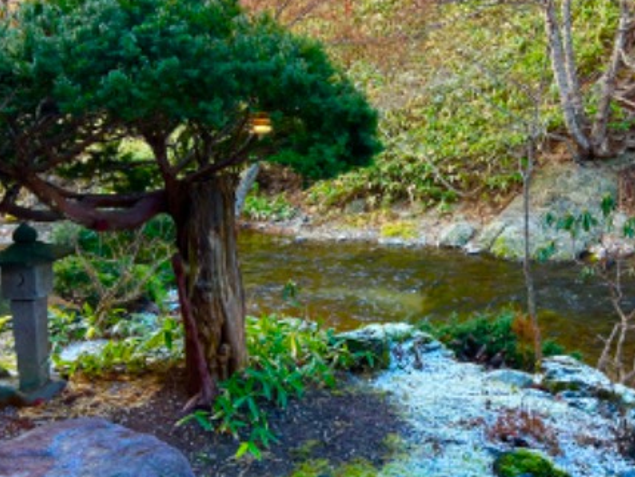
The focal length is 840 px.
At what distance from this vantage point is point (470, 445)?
4.47 meters

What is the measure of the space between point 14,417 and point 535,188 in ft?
30.2

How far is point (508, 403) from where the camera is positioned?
16.8 ft

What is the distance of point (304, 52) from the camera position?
4248 mm

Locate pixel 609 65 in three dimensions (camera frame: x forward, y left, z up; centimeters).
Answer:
(1177, -421, 249)

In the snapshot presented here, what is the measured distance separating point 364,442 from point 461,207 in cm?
896

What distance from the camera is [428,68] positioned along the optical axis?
1456 cm

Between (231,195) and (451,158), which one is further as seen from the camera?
(451,158)

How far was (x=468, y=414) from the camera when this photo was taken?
4.91 meters

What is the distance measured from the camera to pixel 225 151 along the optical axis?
4505 millimetres

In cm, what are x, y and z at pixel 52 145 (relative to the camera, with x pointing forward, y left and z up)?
(431, 132, 47)

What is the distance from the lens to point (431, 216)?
13.1 m

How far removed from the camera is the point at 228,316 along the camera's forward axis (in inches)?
188

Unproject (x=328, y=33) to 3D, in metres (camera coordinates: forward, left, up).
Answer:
(14.87, -0.20, 3.67)

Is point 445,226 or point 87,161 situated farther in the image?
point 445,226

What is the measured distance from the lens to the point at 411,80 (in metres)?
14.7

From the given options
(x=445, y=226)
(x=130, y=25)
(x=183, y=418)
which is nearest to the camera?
(x=130, y=25)

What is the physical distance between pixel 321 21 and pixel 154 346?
10141 mm

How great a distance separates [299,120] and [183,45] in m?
0.75

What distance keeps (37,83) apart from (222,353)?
178 cm

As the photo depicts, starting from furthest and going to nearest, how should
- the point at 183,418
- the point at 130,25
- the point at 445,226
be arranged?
the point at 445,226, the point at 183,418, the point at 130,25

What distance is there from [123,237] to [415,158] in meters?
6.23

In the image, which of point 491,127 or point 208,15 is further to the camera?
point 491,127
